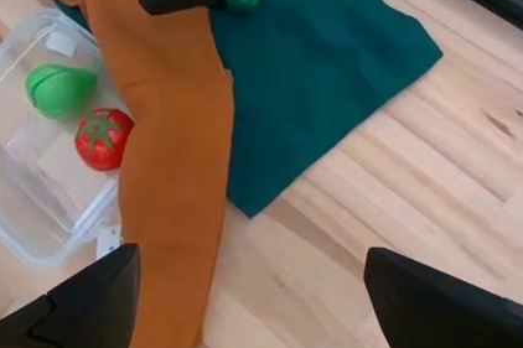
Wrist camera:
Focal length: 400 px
If the robot picked up the orange cloth at <167, 72>, it would carry it to the teal cloth at <324, 53> by moving it to the right in the frame.
Which way the teal cloth at <324, 53> moves to reach the red toy tomato at <104, 129>, left or right in the image: left.
The vertical direction in the picture that takes the red toy tomato at <104, 129> to the orange cloth at <167, 72> is up.
The vertical direction in the picture that takes the teal cloth at <324, 53> to the red toy tomato at <104, 129> is down.
